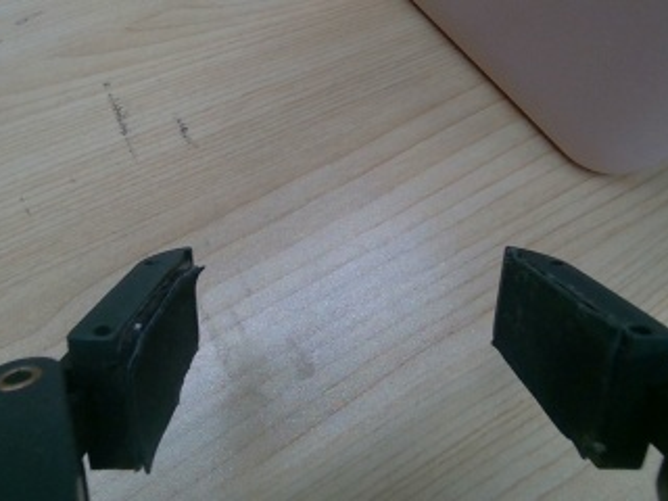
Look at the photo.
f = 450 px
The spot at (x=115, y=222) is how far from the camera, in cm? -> 15.5
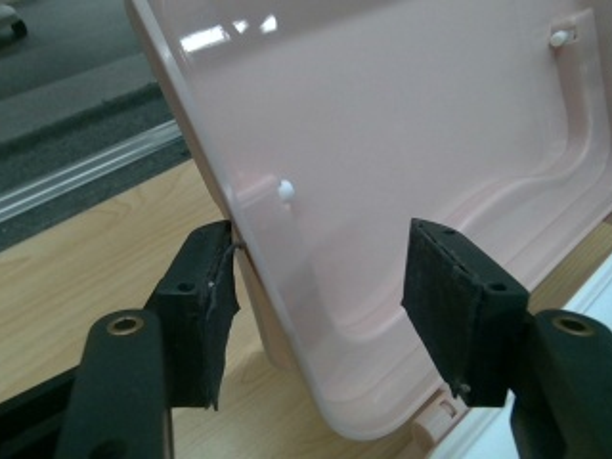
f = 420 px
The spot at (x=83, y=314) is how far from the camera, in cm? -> 26.5
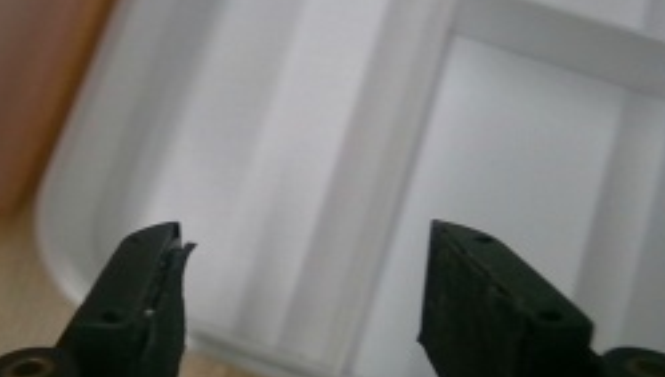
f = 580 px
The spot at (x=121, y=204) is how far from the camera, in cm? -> 15.6
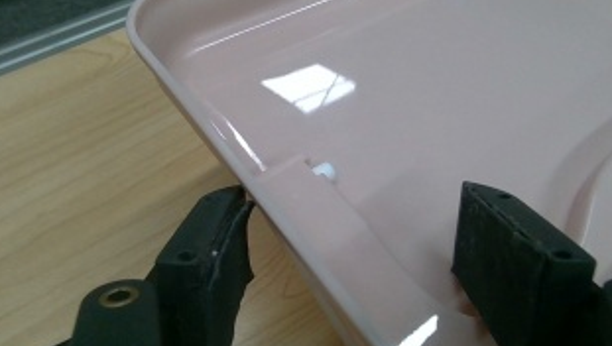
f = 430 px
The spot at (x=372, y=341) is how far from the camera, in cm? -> 6.9
